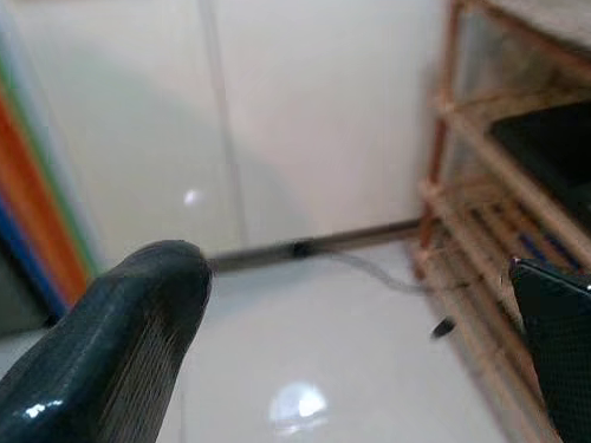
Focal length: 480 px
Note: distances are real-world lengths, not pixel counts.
dist pixel (8,331) to pixel (378,147): 814 millimetres
measured depth of pixel (362,409): 858 millimetres
camera range to pixel (545,187): 594 millimetres
